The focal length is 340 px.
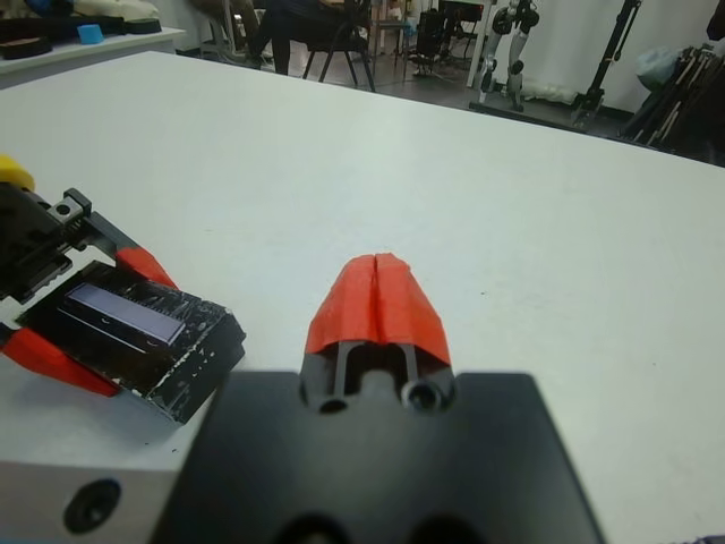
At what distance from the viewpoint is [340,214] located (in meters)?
0.30

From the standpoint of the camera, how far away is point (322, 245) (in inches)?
10.70

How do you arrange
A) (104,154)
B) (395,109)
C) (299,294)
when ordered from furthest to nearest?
(395,109) > (104,154) > (299,294)

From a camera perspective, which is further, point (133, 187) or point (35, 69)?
point (35, 69)

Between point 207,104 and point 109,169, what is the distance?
0.20 m

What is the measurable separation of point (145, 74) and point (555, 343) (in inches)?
29.60

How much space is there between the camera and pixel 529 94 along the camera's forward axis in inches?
116.90

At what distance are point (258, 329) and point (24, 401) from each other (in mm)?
123

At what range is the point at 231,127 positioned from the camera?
0.43 m

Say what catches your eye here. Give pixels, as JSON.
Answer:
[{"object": "box", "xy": [203, 366]}, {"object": "pale bluish-purple strip", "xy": [124, 312]}]

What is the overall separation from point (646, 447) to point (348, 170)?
329 mm

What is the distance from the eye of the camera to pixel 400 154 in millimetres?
392

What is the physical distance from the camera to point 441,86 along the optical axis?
2.83m

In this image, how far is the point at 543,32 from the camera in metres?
2.78

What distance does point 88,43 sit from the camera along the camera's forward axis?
1.04m

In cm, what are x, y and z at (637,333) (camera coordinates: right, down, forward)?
(17.4, 2.7, 22.2)

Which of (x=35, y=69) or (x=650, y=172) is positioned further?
(x=35, y=69)

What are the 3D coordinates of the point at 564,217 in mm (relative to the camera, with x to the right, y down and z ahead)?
(179, -71, 315)
